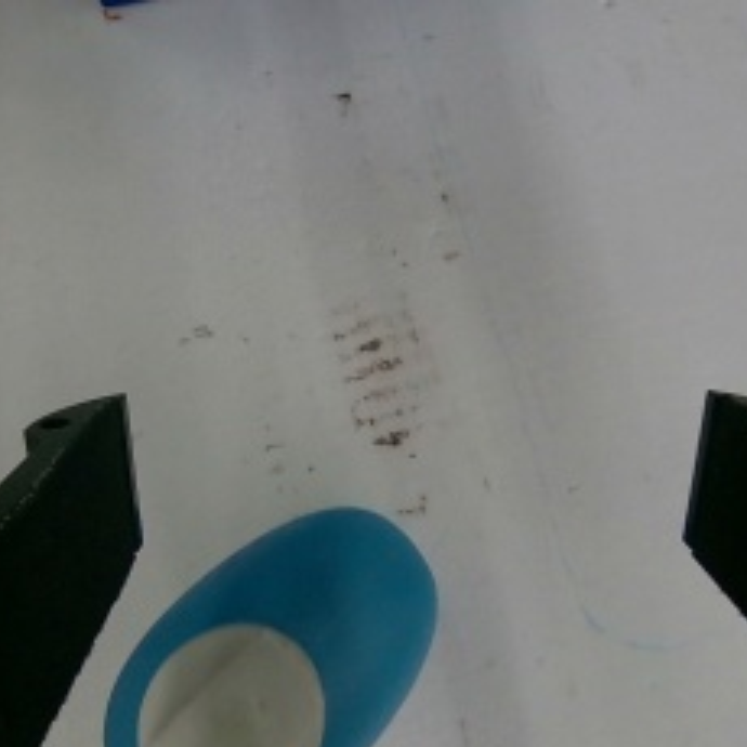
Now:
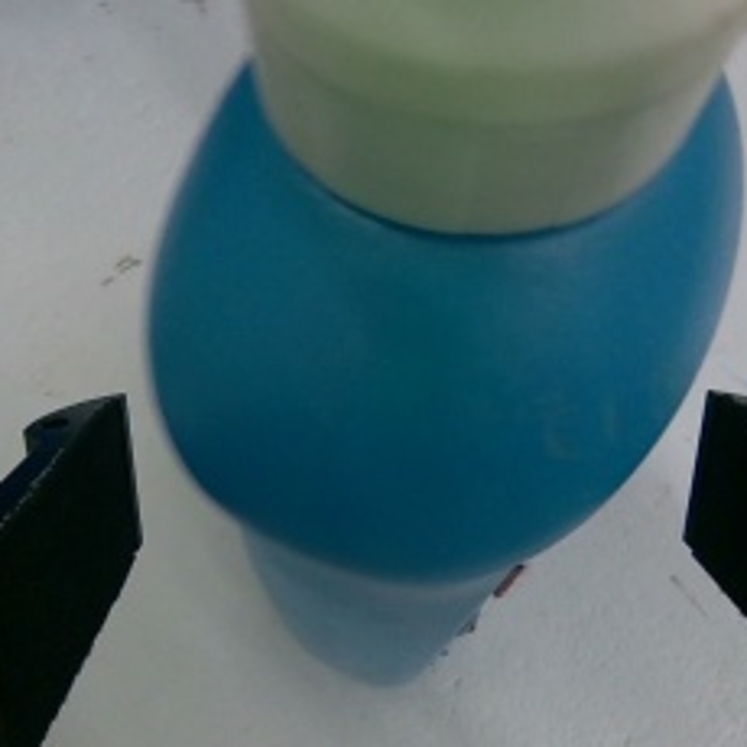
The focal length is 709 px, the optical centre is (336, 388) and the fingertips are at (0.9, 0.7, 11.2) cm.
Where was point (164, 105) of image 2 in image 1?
[279, 197]
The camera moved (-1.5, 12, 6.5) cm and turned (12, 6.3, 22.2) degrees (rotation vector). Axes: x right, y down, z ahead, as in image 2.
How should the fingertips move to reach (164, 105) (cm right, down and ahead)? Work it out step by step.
Same point in image 1: (279, 197)
Lens distortion: small
With the camera's turn undone = (279, 197) rotated by (-12, -6.3, -22.2) degrees = (165, 394)
Parallax in y = 394 − 105 = 289 px
Pixels from centre = 394 − 388 = 6 px
Depth = (focal length × move down − pixels from centre × move ahead) / parallax = (709 × 12 − 6 × 6.5) / 289 = (8508 − 39) / 289 = 8469 / 289 = 29.3 cm
Right of the camera = (x − centre x) × depth / focal length = (164 − 336) × 29.3 / 709 = -7.1 cm
Down from the camera = (y − centre y) × depth / focal length = (105 − 388) × 29.3 / 709 = -11.7 cm
From the fingertips = (right, down, depth) − fingertips = (-7.1, -11.7, 29.3) − (0.9, 0.7, 11.2) = (-8.0, -12.4, 18.1) cm
Between the fingers? no
